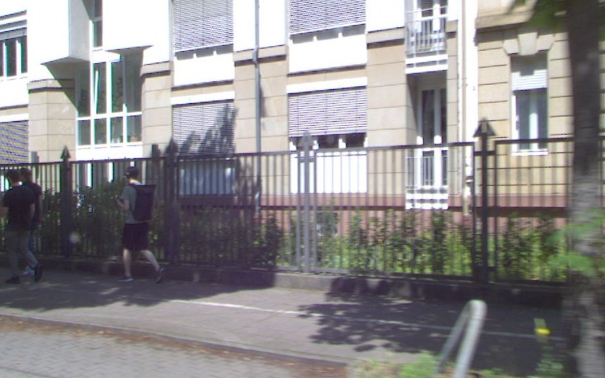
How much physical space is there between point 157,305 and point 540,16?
18.8 feet

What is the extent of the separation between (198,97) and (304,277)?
962 cm

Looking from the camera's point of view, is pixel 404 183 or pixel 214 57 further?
pixel 214 57

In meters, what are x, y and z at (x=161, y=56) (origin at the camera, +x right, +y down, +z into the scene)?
(-4.00, -3.59, 18.37)

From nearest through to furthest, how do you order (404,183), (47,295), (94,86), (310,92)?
(47,295) < (404,183) < (310,92) < (94,86)

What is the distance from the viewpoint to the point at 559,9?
3850 millimetres

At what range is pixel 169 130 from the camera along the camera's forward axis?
18292 mm

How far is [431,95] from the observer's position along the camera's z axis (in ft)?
60.6

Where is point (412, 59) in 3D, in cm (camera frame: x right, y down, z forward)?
(246, -281, 1489)

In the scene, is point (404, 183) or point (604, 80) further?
point (404, 183)

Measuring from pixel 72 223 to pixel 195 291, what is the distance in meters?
3.89

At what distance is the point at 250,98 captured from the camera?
1699cm

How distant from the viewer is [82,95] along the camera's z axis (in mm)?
21365

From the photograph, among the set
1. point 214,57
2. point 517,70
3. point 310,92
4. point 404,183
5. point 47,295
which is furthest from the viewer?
point 214,57

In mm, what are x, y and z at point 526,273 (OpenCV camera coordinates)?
(3291, 1204, 9765)

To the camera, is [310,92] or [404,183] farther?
[310,92]

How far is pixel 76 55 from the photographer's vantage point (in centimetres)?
2005

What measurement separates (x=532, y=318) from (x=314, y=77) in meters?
9.83

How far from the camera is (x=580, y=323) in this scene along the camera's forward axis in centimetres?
707

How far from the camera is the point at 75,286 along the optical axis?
988cm

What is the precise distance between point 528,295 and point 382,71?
8328 mm

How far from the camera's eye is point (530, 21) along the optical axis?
4.57 metres

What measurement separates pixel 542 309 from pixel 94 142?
52.8ft
